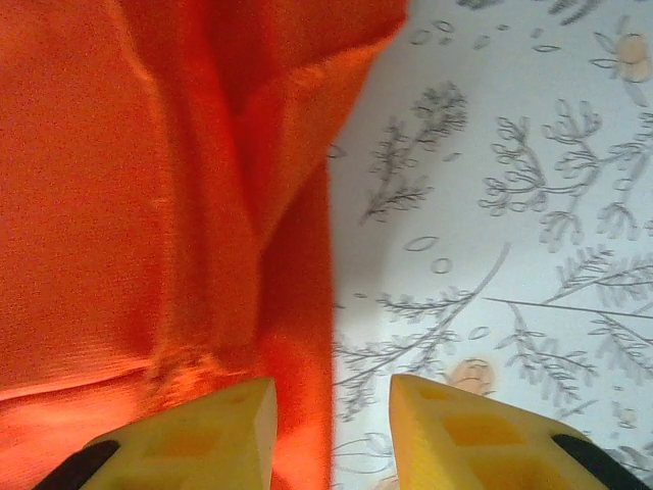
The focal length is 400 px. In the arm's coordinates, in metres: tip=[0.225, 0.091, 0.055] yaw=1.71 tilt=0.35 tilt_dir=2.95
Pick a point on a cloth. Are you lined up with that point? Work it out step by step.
Cloth: pixel (168, 127)
Where the gripper would land: (319, 340)
Error right in the image ≈ -0.040 m
Error up in the image ≈ 0.066 m
Image right, in the arm's axes = (cos(yaw), sin(yaw)) = (cos(1.71), sin(1.71)) = (-0.139, 0.990)
Image up, in the arm's axes = (-sin(yaw), cos(yaw)) = (-0.990, -0.139)
Move = error right * image right + error up * image up = -0.040 * (-0.139, 0.990) + 0.066 * (-0.990, -0.139) = (-0.060, -0.049) m
Goal = tip + move = (0.225, 0.091) + (-0.060, -0.049) = (0.165, 0.042) m
Distance to move = sqrt((-0.060)^2 + (-0.049)^2) = 0.077 m
Lined up (within 0.02 m)? 0.077 >= 0.02, so no
